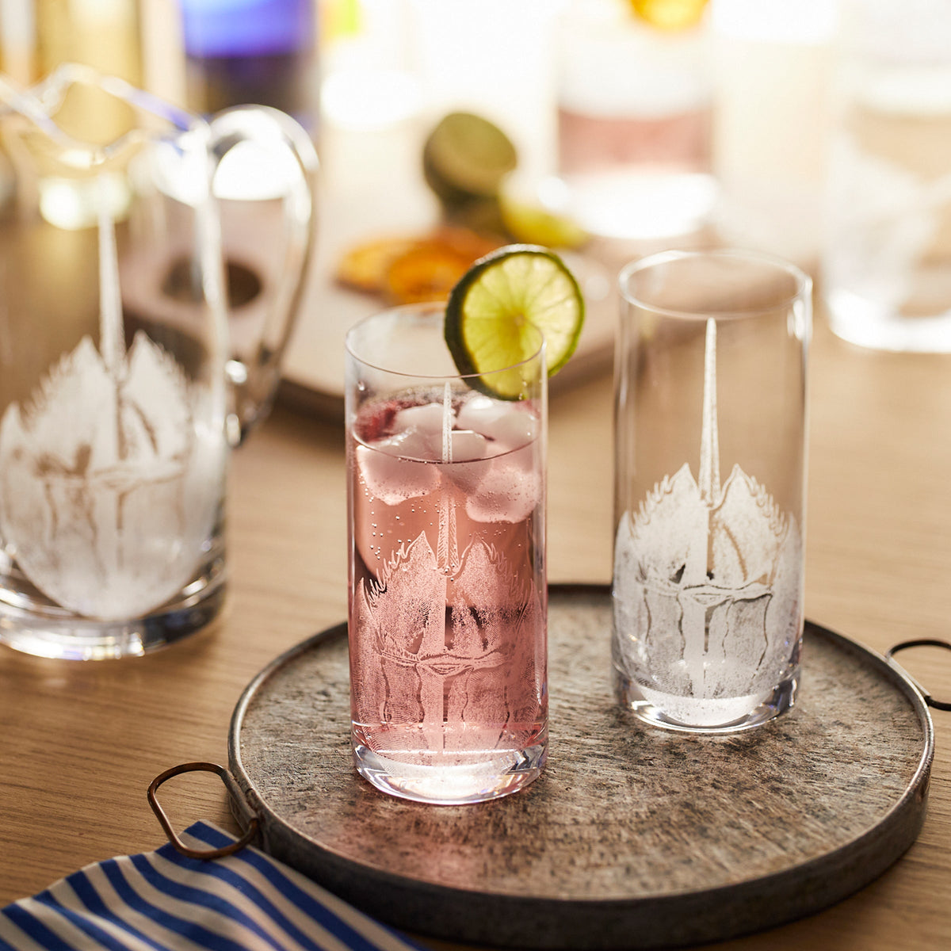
> From the camera, how far is the ice cube near <498, 423>, in millimeters? A rough figure will do.
about 675 millimeters
> If I'm looking through this camera, how far away is the clear glass tumbler near <445, 563>, in millimeters? A rough figure will do.
about 677 millimeters
> How wide is the clear glass tumbler near <445, 563>, for grasping purposes, in millimeters? A rough figure will do.
about 59 millimeters
> Determine whether the pitcher handle near <295, 257> or the clear glass tumbler near <445, 563> is larger by longest dimension.
the clear glass tumbler
> How wide do my fingers need to spread to hold the pitcher handle near <295, 257>, in millimeters? A rough figure will do.
about 48 millimeters
> Length of the straight line joining the clear glass tumbler near <445, 563> and the pitcher handle near <295, 257>, in millimeters? A rough figure will do.
about 221 millimeters
